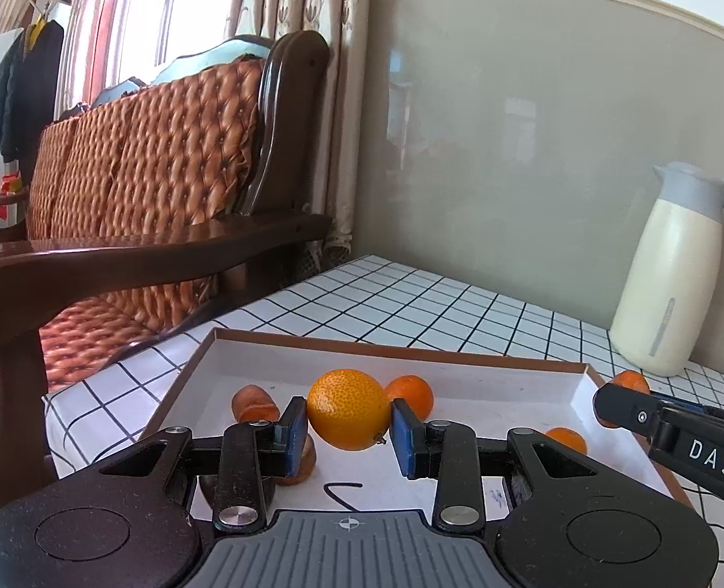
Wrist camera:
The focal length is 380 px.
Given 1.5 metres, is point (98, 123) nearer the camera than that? Yes.
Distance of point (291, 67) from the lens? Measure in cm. 52.4 centimetres.
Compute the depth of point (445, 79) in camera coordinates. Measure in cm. 55.8 centimetres.
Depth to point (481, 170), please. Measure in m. 0.576 metres.
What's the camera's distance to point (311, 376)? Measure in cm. 29.4 centimetres.
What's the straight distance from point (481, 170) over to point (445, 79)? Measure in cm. 17.1 centimetres.
